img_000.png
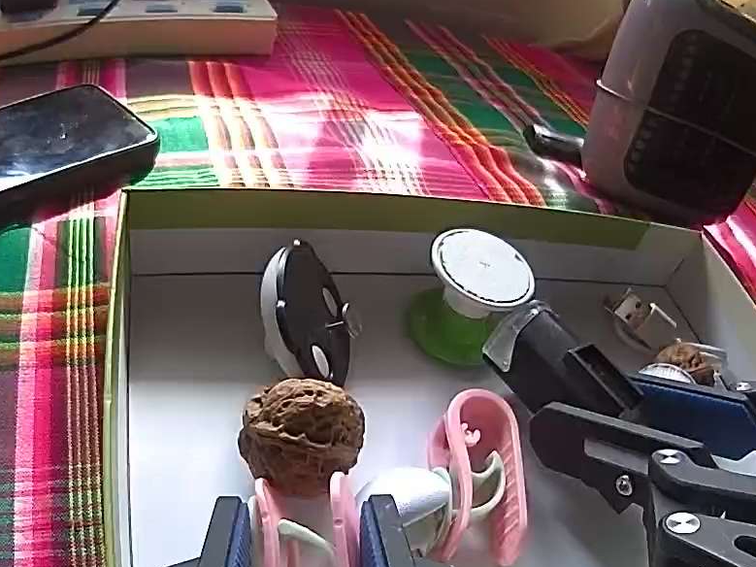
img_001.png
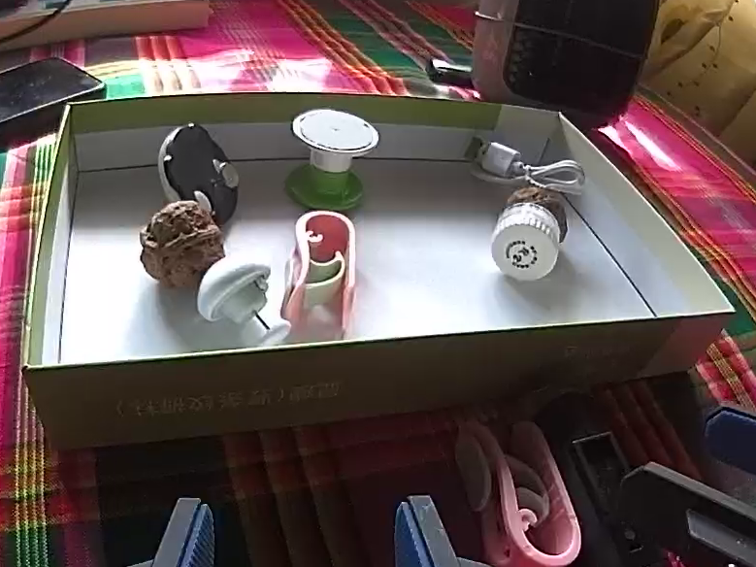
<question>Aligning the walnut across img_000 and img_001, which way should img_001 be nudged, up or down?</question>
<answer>down</answer>
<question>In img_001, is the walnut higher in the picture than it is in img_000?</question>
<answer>yes</answer>
